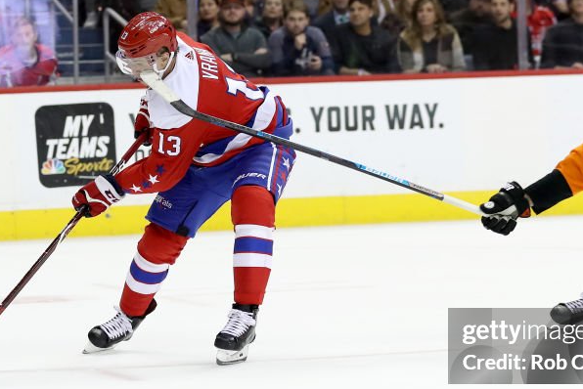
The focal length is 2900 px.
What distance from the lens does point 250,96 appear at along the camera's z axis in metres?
9.44

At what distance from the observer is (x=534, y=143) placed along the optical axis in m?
18.7

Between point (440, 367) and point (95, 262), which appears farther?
point (95, 262)

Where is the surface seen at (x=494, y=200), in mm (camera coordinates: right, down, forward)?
(644, 20, 9185)

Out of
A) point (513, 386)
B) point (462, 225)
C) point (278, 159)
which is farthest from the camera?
point (462, 225)

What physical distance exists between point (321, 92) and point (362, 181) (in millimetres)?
640

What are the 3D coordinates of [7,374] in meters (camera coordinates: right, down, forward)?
(-0.86, 0.55, 8.79)

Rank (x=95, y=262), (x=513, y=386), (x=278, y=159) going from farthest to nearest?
(x=95, y=262) > (x=278, y=159) > (x=513, y=386)

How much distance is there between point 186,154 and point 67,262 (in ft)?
19.4

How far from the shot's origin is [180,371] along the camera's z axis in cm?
875

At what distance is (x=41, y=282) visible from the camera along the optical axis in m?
13.3

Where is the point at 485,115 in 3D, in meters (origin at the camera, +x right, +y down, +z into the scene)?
(1.25, -0.51, 18.64)

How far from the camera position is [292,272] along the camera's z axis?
1369 centimetres

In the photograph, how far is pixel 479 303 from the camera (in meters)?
11.3

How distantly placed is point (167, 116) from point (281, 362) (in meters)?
0.84

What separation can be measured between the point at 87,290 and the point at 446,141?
6.17 m

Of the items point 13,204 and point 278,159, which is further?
point 13,204

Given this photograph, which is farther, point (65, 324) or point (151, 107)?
point (65, 324)

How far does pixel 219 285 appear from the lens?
12864 mm

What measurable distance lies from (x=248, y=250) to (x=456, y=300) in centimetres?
250

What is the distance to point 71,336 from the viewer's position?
10277 millimetres

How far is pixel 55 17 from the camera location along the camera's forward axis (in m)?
16.7

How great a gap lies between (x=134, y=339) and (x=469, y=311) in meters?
1.27
